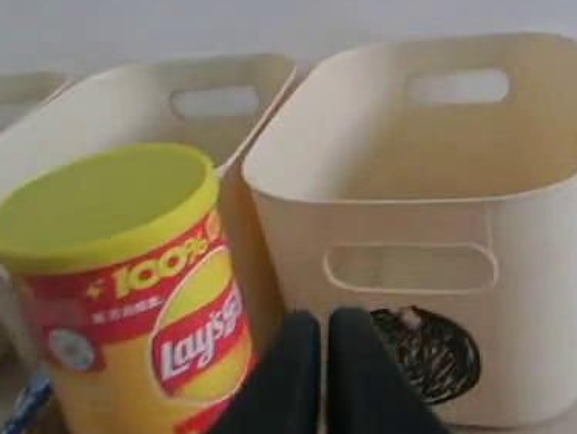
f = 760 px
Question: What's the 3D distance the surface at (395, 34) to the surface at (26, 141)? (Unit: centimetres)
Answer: 27.1 centimetres

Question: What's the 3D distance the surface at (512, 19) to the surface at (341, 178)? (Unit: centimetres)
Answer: 16.8 centimetres

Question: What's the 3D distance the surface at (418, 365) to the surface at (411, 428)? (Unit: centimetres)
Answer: 31.3 centimetres

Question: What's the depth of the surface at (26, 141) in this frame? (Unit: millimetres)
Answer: 518 millimetres

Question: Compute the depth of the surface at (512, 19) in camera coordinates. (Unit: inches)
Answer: 20.8 inches

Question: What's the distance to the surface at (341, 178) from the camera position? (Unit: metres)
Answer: 0.539 metres

